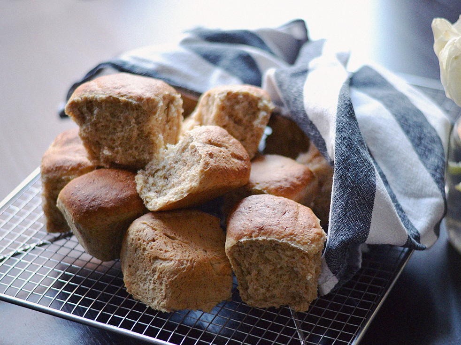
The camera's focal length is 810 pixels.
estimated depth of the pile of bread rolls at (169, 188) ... 54.5 cm.
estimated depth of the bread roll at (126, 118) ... 55.9 cm.
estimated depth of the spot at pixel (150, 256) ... 52.3 cm.
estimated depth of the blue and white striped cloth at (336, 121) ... 56.3 cm.
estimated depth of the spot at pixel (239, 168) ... 54.3 cm.
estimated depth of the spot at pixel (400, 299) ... 57.1 cm.
